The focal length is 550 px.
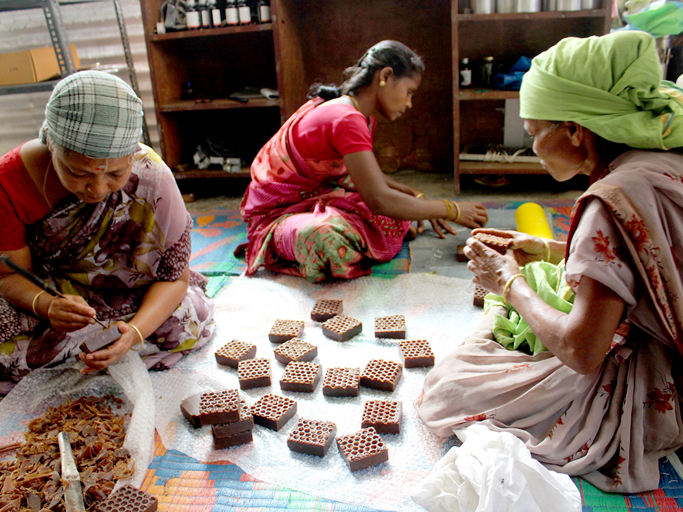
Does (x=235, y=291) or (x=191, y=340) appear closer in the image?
(x=191, y=340)

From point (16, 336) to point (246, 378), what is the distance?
88cm

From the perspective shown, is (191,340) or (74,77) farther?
(191,340)

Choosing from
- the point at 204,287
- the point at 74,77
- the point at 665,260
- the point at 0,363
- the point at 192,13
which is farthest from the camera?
the point at 192,13

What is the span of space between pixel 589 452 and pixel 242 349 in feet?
4.43

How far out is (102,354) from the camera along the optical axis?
1.88 metres

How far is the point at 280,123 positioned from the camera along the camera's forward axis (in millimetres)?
4983

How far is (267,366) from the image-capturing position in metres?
2.17

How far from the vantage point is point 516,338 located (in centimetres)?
188

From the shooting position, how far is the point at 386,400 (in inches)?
76.3

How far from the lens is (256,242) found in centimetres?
320

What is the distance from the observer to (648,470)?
5.06ft

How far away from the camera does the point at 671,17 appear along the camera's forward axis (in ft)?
12.0

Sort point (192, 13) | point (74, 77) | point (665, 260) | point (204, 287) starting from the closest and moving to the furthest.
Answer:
1. point (665, 260)
2. point (74, 77)
3. point (204, 287)
4. point (192, 13)

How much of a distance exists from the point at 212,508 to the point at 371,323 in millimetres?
1196

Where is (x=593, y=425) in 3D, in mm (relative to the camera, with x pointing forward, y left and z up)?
(1580, -725, -490)

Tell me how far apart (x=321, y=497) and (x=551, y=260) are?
3.91ft

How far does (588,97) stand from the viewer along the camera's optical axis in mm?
1448

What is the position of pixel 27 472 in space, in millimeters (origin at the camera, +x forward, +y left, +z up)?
(1684, 941, -651)

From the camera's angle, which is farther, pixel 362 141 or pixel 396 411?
pixel 362 141

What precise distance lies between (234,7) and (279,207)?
1840 mm

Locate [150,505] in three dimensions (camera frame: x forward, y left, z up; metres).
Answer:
(1.54, 0.53, -0.69)

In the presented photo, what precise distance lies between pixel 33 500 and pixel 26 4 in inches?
150
